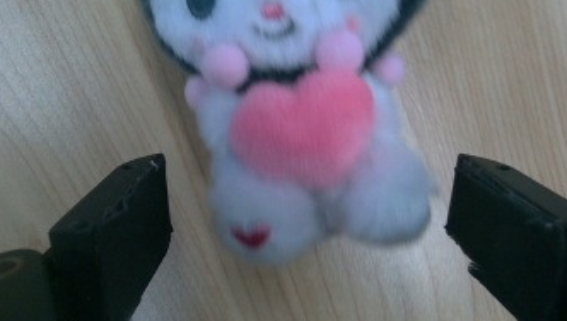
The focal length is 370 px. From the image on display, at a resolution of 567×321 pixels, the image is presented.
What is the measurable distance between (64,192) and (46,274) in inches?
2.70

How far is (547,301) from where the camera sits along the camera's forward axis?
0.216 ft

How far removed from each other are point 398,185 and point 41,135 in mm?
112

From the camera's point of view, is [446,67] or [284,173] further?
[446,67]

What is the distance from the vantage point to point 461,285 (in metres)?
0.14

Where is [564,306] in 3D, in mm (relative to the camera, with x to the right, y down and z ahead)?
(48, 25, 65)

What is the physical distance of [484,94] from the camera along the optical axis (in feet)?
0.43

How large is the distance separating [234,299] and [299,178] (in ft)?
0.21

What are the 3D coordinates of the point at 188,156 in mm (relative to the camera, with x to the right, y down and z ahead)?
(-32, -1, 124)

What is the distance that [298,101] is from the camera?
0.09 metres

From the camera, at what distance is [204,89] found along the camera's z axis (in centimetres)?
9.5

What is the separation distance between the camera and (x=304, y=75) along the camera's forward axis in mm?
89

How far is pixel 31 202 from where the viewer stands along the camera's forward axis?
0.396ft

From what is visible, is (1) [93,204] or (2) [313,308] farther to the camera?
(2) [313,308]

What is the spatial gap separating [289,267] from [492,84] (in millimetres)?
97

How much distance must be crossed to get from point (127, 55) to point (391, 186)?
0.09 m

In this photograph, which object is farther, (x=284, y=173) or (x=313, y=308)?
(x=313, y=308)

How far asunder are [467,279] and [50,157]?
0.15 m

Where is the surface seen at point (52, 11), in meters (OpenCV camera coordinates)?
(-0.075, -0.048, 0.116)

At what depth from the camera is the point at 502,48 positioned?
5.17 inches

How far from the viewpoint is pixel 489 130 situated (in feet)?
0.44
